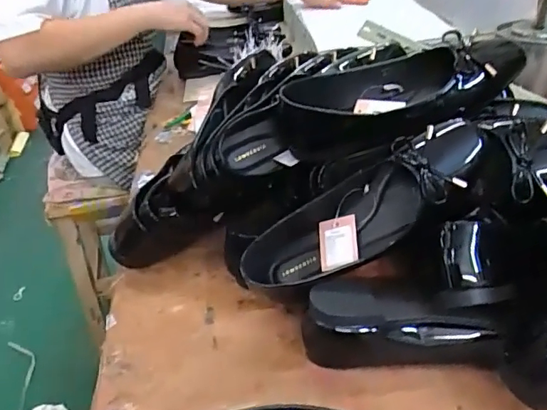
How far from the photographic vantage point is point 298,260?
51.9 cm

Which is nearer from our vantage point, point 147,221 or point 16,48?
point 147,221

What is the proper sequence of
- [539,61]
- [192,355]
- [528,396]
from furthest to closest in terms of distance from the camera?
[539,61]
[192,355]
[528,396]

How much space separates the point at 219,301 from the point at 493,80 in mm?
363

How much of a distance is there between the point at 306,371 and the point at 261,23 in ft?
3.42

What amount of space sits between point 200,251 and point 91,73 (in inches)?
24.41

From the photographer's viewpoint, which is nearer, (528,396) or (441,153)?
(528,396)

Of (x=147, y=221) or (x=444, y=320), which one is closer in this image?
(x=444, y=320)

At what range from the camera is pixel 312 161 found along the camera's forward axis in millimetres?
545

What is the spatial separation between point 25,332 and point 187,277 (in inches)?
47.07

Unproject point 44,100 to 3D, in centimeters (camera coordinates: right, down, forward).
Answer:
(-49.1, -22.4, 111.3)

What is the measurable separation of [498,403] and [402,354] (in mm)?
85

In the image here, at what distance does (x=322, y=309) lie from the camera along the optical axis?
0.46 meters

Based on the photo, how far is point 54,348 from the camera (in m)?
1.58

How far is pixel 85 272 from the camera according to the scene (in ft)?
4.13

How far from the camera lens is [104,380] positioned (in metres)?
0.49

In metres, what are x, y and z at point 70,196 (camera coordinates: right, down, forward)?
(-0.441, -0.019, 1.126)

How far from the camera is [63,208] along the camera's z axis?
3.701 ft

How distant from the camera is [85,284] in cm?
125.5

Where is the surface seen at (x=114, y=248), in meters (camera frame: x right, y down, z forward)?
(-0.182, 0.050, 0.593)

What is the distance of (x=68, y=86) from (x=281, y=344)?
82.0cm

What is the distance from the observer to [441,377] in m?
0.46

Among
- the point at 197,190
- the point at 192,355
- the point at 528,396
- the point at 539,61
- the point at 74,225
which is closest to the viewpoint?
the point at 528,396
